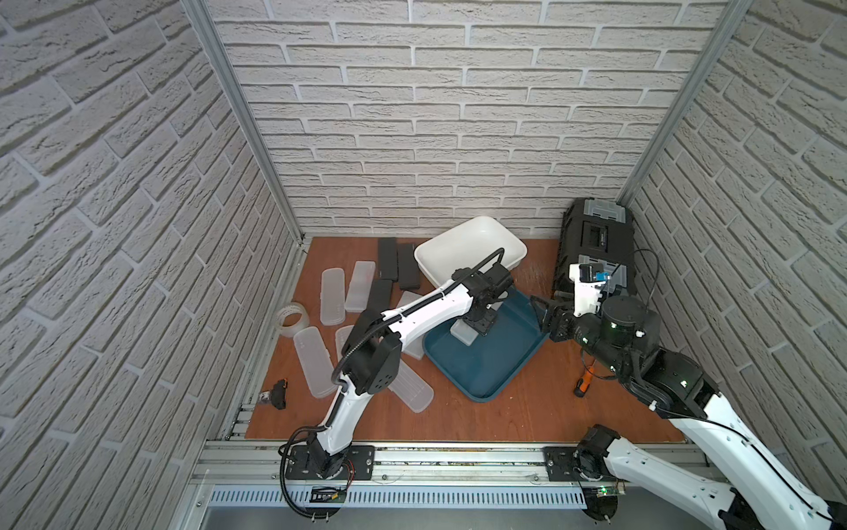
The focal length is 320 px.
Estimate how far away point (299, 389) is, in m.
0.86
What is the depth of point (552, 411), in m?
0.84
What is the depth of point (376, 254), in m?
1.18
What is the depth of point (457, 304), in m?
0.61
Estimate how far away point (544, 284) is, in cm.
109.8
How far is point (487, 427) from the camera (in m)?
0.81
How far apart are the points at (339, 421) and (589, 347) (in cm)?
46.5
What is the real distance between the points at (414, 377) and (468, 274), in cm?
37.8
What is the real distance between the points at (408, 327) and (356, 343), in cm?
9.5
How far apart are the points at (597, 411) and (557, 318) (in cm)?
46.5
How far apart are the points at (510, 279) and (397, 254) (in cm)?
53.0
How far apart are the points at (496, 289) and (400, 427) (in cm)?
43.9
